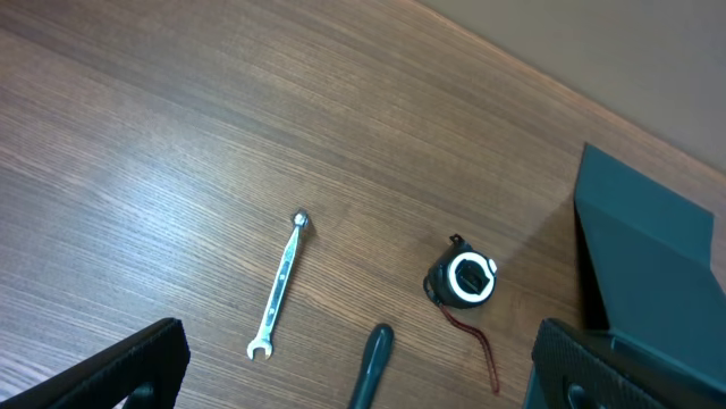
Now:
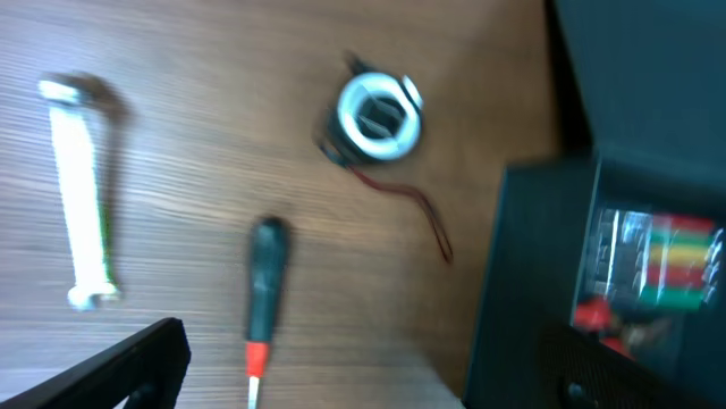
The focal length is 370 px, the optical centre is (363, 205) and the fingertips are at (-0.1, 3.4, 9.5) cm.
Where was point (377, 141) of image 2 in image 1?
[469, 294]
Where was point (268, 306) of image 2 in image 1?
[370, 390]
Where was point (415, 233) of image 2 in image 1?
[475, 365]
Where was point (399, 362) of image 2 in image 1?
out of view
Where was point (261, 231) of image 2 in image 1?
[381, 332]
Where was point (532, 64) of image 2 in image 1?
[566, 266]
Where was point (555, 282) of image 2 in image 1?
out of view
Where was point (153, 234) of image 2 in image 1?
[306, 317]
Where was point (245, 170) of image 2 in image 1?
[373, 291]
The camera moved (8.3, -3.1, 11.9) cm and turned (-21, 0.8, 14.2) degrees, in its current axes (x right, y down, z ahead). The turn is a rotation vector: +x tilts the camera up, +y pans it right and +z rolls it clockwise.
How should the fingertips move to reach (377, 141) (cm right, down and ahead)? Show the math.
Same point in image 1: (469, 294)
Lens distortion: small
Corrected for the turn = (469, 294) rotated by (21, -0.8, -14.2) degrees = (464, 130)
Disparity in x = 464 - 377 = 87 px
Pixels from centre = 464 - 363 = 101 px
Depth = (focal length * move right - pixels from centre * move ahead) / disparity = (370 * 8.3 - 101 * 11.9) / 87 = (3071 - 1201.9) / 87 = 1869.1 / 87 = 21.5 cm
Right of the camera = (x - centre x) * depth / focal length = (377 - 363) * 21.5 / 370 = 0.8 cm
Down from the camera = (y - centre y) * depth / focal length = (141 - 205) * 21.5 / 370 = -3.7 cm
Offset = (right, down, depth) - fingertips = (0.8, -3.7, 21.5) - (-0.1, 3.4, 9.5) = (0.9, -7.1, 12.0) cm
Would the fingertips close on that exact spot? no
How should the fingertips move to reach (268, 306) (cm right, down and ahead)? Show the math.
Same point in image 1: (370, 390)
Lens distortion: small
Corrected for the turn = (370, 390) rotated by (21, -0.8, -14.2) degrees = (389, 236)
Disparity in x = 389 - 268 = 121 px
Pixels from centre = 389 - 363 = 26 px
Depth = (focal length * move right - pixels from centre * move ahead) / disparity = (370 * 8.3 - 26 * 11.9) / 121 = (3071 - 309.4) / 121 = 2761.6 / 121 = 22.8 cm
Right of the camera = (x - centre x) * depth / focal length = (268 - 363) * 22.8 / 370 = -5.9 cm
Down from the camera = (y - centre y) * depth / focal length = (306 - 205) * 22.8 / 370 = 6.2 cm
Offset = (right, down, depth) - fingertips = (-5.9, 6.2, 22.8) - (-0.1, 3.4, 9.5) = (-5.8, 2.8, 13.3) cm
Would the fingertips close on that exact spot? no
